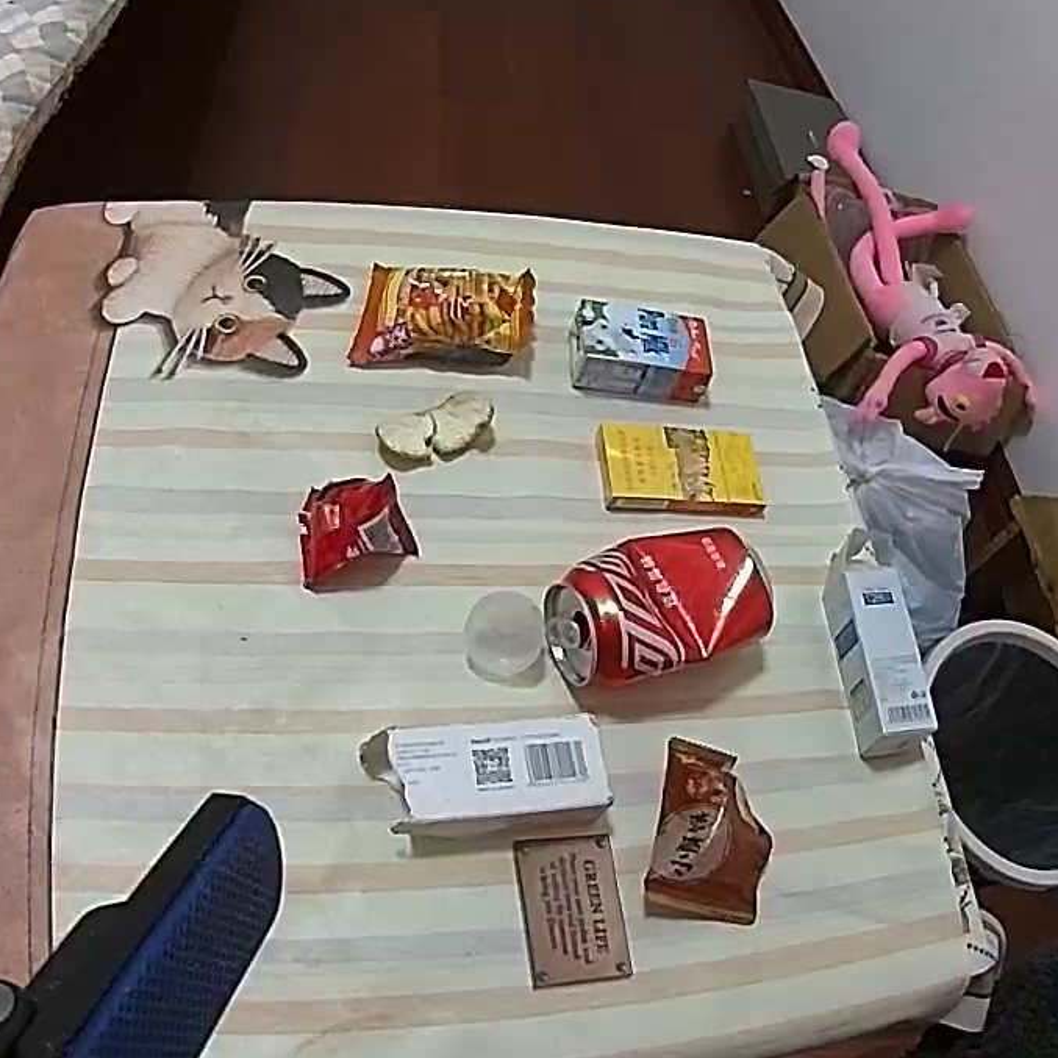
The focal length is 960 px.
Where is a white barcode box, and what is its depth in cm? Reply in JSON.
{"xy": [497, 771], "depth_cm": 42.0}
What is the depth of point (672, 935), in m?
0.436
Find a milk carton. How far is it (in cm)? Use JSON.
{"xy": [641, 347], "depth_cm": 59.2}
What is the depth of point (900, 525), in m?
1.074
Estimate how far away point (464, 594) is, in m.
0.500
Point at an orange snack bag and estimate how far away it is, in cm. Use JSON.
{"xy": [443, 313], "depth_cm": 54.8}
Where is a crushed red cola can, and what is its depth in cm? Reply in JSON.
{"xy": [663, 605], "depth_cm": 48.6}
